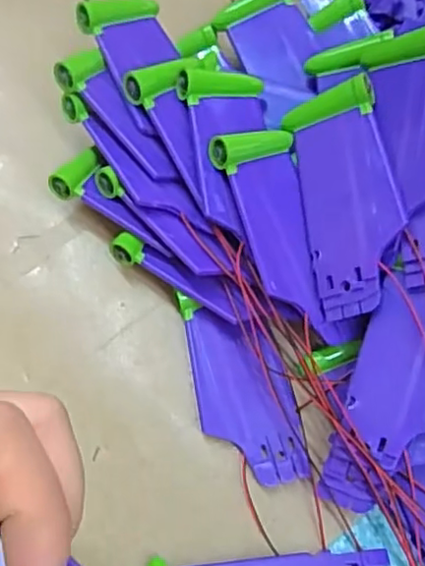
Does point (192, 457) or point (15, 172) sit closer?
point (192, 457)

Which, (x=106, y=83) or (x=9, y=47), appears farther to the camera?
(x=9, y=47)

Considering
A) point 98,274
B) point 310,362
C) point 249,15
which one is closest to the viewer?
point 310,362

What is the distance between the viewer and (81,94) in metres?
0.280

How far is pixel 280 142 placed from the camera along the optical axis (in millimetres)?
268

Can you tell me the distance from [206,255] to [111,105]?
0.250 ft

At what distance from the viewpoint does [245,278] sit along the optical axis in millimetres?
254

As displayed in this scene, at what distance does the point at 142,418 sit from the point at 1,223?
0.368ft

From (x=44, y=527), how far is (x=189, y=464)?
0.414ft

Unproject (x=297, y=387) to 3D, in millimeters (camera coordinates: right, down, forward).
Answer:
(34, 43, 253)

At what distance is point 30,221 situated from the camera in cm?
29.5

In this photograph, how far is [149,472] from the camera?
0.246m

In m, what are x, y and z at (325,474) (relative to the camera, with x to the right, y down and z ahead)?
(0.042, 0.072, 0.231)

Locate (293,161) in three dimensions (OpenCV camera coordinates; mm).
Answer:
(33, -49, 271)

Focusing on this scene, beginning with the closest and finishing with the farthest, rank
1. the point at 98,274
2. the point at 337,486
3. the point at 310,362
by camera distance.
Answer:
the point at 337,486 → the point at 310,362 → the point at 98,274

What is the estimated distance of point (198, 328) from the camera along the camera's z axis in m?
0.264

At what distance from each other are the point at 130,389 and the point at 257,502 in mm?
70

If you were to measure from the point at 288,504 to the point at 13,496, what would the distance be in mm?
141

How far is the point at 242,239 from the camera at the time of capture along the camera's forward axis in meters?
0.253

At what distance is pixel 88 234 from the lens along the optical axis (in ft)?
0.952

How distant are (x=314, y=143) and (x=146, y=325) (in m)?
0.101

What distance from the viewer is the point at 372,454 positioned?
0.736 ft
